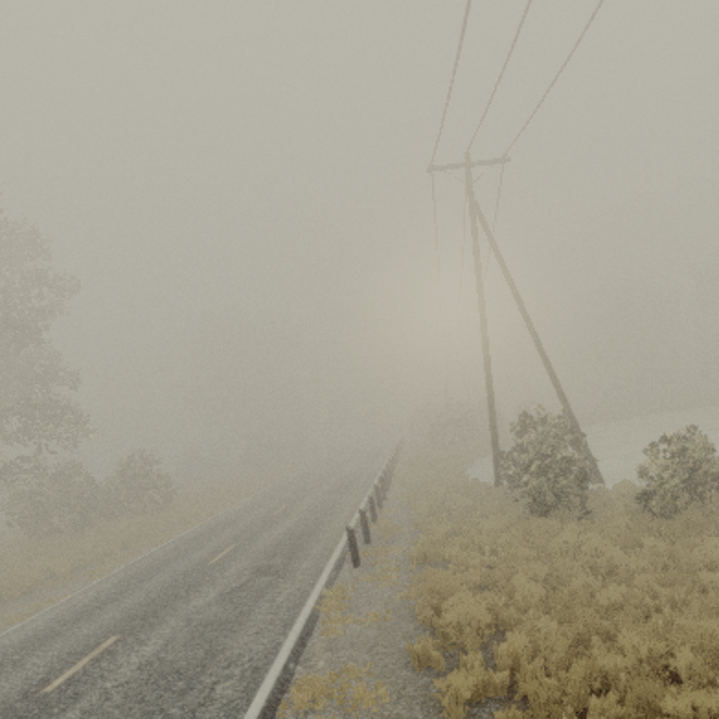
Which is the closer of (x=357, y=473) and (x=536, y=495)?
(x=536, y=495)

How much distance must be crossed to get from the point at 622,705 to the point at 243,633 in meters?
6.67

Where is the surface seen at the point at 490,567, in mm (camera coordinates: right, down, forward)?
(2917, 4670, 12315)

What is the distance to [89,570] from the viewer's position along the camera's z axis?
19944 mm

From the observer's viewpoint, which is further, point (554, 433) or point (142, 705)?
point (554, 433)

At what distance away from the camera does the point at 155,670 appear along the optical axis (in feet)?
30.3

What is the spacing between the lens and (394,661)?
8.30 meters

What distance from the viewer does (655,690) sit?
17.6 ft

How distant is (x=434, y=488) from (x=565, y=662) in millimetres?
15955

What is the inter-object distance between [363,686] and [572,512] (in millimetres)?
9056

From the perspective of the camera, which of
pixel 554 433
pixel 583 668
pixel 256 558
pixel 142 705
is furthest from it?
pixel 554 433

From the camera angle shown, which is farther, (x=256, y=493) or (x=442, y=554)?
(x=256, y=493)

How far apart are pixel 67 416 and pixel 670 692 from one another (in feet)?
86.4

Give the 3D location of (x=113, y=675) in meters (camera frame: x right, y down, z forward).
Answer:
(-3.87, 5.08, 9.33)

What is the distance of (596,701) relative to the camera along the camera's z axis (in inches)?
225

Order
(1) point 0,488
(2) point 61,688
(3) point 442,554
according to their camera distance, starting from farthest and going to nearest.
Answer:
1. (1) point 0,488
2. (3) point 442,554
3. (2) point 61,688

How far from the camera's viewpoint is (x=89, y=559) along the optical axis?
855 inches

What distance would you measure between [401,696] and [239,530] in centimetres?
1507

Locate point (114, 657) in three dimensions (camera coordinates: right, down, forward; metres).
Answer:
(-4.17, 5.21, 10.19)
